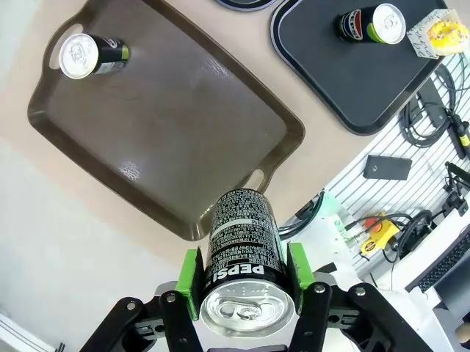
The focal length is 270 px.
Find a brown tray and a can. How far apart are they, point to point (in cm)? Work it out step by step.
Brown tray: pixel (173, 130), depth: about 39.8 cm
Can: pixel (247, 303), depth: about 11.8 cm
Offset across the image: about 16.8 cm
Depth offset = 39.8 - 11.8 = 28.0 cm
Distance = sqrt(offset across the image^2 + depth offset^2) = sqrt(16.8^2 + 28.0^2) = 32.7 cm
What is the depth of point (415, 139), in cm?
58.0
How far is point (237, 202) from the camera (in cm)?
18.0
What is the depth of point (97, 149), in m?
0.402
